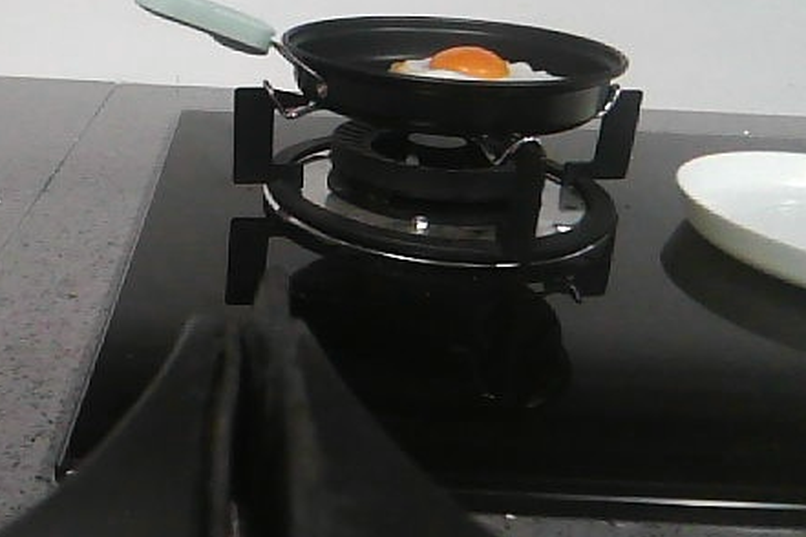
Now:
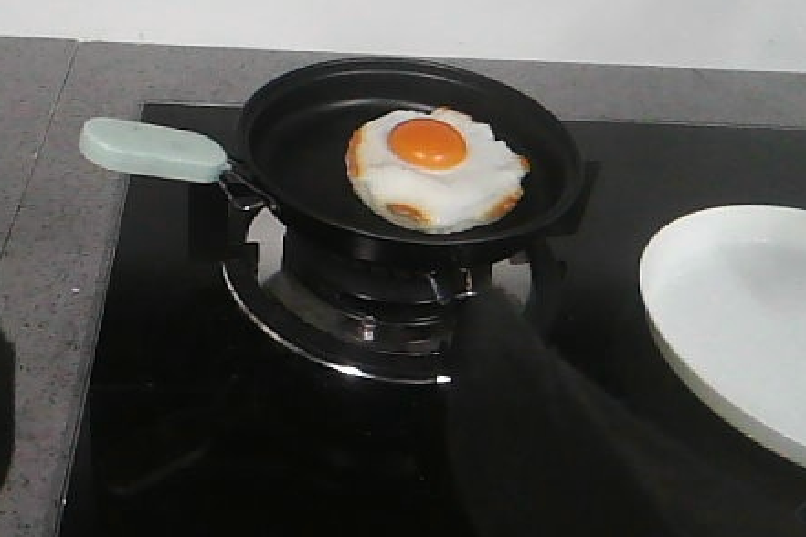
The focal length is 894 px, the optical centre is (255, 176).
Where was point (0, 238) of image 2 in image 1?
[41, 183]
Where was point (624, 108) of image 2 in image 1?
[654, 129]
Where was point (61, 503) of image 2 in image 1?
[104, 335]
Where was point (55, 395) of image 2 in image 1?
[97, 272]
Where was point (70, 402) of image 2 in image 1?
[112, 277]
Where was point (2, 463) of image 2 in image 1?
on the gripper
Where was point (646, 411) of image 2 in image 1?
[721, 296]
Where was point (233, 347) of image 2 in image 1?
[279, 246]
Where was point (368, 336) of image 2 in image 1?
[420, 231]
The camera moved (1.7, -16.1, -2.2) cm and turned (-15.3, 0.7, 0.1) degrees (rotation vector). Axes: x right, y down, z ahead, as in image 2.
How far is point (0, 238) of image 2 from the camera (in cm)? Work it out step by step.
In image 1: (41, 183)
Lens distortion: small
Without the rotation = (41, 183) rotated by (15.3, -0.7, -0.1) degrees = (22, -61)
Shift in y = -61 - 238 = -299 px
Pixels from centre = -61 - 176 = -237 px
Depth = (focal length * move down - pixels from centre * move ahead) / shift = (894 * (-16.1) - (-237) * (-2.2)) / (-299) = (-14393.4 - 521.4) / (-299) = -14914.8 / (-299) = 49.9 cm
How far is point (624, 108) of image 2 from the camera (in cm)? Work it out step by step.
In image 1: (654, 129)
Lens distortion: small
Without the rotation = (654, 129) rotated by (15.3, -0.7, -0.1) degrees = (661, -120)
Shift in y = -120 - 108 = -228 px
Pixels from centre = -120 - 176 = -296 px
Depth = (focal length * move down - pixels from centre * move ahead) / shift = (894 * (-16.1) - (-296) * (-2.2)) / (-228) = (-14393.4 - 651.2) / (-228) = -15044.6 / (-228) = 66.0 cm
